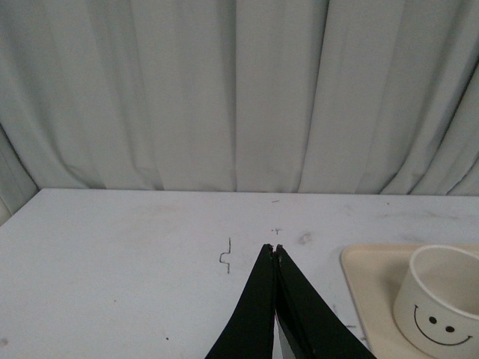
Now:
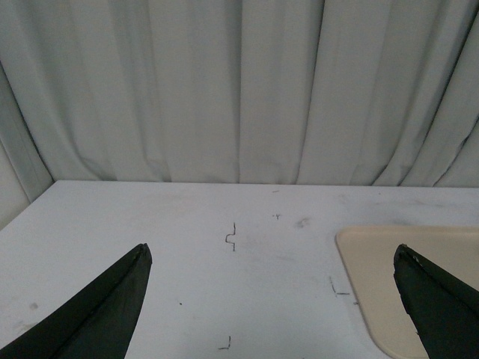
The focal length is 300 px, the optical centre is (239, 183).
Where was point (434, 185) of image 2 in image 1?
[447, 193]
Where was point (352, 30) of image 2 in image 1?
[361, 26]
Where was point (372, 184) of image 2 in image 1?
[380, 192]
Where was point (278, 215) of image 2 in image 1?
[277, 230]
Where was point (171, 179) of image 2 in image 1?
[163, 187]
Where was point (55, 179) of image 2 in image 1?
[39, 188]
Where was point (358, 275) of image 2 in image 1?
[365, 303]
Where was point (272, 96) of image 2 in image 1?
[270, 100]
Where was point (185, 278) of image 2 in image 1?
[174, 306]
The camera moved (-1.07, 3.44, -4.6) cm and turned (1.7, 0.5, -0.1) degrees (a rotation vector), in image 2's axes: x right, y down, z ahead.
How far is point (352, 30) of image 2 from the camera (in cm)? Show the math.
Same point in image 1: (361, 26)
Lens distortion: small
Corrected for the turn = (361, 26) rotated by (-1.7, -0.5, 0.1) degrees = (356, 38)
Shift in y = 38 - 30 = 8 px, too small to triangulate
Estimated depth ~ 44.0 cm
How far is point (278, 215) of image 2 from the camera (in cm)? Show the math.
Same point in image 1: (277, 230)
Lens distortion: small
Corrected for the turn = (277, 230) rotated by (-1.7, -0.5, 0.1) degrees = (274, 239)
Shift in y = 239 - 215 = 24 px
Pixels from centre = 239 - 183 = 56 px
Depth = (focal length * move down - pixels from centre * move ahead) / shift = (300 * 3.44 - 56 * (-4.6)) / 24 = (1032 - (-257.6)) / 24 = 1289.6 / 24 = 53.7 cm
